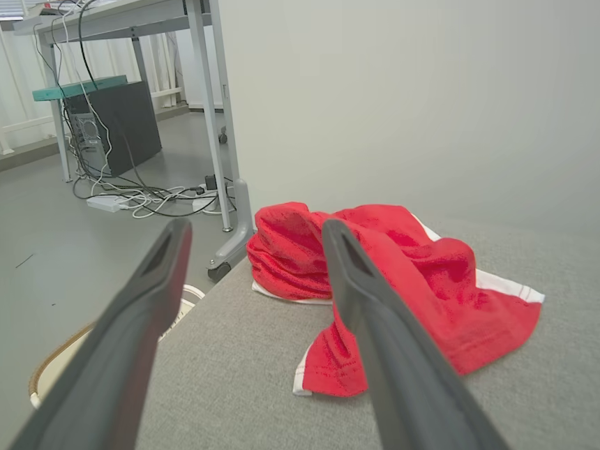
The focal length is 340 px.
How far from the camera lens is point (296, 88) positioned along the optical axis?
78.9 centimetres

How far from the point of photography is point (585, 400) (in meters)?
0.23

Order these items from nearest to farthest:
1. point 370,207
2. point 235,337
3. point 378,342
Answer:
point 378,342
point 235,337
point 370,207

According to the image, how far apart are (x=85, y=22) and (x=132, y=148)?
815mm

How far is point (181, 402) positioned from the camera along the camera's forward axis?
0.25m

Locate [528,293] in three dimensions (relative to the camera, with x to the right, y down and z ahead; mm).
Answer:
(191, 57, 305)

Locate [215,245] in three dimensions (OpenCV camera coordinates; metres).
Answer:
(-0.295, 0.074, 1.170)

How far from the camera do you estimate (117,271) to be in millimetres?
1092

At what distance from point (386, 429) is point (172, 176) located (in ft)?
6.07

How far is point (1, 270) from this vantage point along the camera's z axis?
117.1 cm

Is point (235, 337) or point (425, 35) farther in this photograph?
point (425, 35)

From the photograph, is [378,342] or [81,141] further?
[81,141]

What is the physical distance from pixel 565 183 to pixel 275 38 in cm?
64.5

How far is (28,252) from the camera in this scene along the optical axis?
1266 mm

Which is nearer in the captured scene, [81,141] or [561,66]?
[561,66]

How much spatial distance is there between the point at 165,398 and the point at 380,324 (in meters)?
0.25

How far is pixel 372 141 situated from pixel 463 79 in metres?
0.21

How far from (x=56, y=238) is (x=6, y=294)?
35.1 centimetres

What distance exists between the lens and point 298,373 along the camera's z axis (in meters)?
0.25

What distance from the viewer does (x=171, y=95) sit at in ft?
11.13

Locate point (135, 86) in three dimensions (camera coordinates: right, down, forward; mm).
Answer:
(-943, -800, 1835)

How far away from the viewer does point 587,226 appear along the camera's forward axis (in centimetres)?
65.4

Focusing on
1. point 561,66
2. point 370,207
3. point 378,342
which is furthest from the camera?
point 561,66
